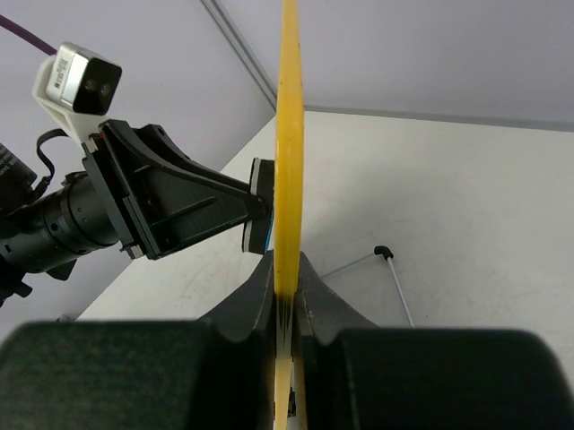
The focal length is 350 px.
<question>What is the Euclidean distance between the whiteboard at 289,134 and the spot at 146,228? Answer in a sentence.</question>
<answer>My estimate is 192 mm.</answer>
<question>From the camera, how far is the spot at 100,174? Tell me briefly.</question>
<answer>Somewhere near 232 mm.</answer>
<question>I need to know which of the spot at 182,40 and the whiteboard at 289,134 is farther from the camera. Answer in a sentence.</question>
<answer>That's the spot at 182,40.</answer>
